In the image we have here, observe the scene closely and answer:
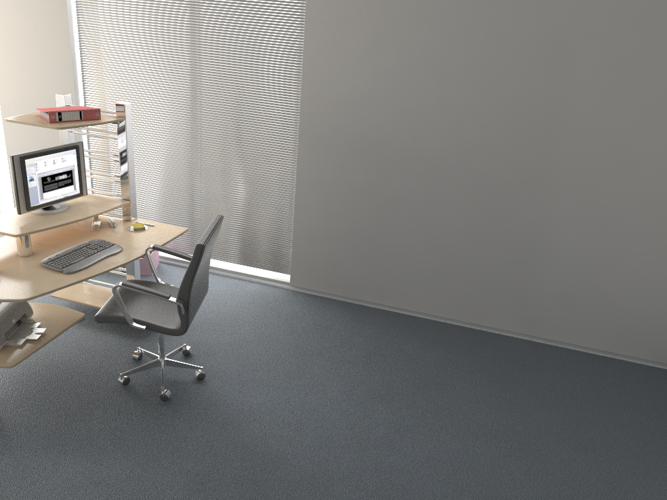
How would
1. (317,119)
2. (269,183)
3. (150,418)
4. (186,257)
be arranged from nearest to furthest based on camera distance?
(150,418), (186,257), (317,119), (269,183)

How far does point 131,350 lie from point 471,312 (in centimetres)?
256

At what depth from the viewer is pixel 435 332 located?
466cm

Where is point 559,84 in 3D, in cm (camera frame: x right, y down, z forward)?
(149, -109, 398)

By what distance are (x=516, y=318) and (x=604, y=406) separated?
94 centimetres

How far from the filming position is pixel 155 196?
5.28 metres

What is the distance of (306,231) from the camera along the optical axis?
490 centimetres

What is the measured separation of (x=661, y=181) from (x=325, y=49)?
2.47 metres

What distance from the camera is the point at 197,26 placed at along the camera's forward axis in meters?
4.61

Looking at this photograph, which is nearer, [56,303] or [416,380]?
[416,380]

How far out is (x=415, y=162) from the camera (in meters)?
4.44

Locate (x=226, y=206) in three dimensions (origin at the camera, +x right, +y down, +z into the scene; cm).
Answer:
(-91, -37, 511)

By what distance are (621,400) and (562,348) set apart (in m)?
0.64

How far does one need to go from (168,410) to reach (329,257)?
1889 mm

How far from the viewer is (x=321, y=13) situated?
4.24m

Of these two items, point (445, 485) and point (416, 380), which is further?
point (416, 380)

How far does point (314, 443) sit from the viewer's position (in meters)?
3.41

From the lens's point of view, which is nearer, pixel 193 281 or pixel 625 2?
pixel 193 281

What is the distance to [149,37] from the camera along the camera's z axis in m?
4.76

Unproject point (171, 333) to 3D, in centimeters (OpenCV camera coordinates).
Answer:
(-94, 49, 348)

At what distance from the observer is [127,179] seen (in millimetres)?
4189

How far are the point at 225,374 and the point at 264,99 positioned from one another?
213 centimetres

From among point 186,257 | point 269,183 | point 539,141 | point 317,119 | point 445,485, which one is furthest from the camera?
point 269,183
